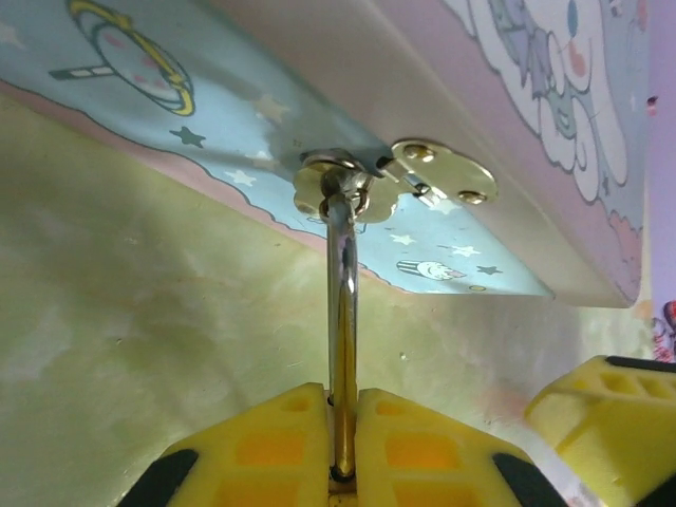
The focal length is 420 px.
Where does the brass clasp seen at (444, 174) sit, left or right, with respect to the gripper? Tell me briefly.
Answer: Right, I think.
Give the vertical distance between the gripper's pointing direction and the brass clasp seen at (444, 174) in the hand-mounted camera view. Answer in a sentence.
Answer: It's 2.0 inches up.
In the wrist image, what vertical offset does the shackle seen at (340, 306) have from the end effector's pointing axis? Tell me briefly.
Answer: 1.1 inches up relative to the gripper axis.
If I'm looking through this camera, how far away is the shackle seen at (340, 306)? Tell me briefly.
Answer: Somewhere near 2.9 inches.
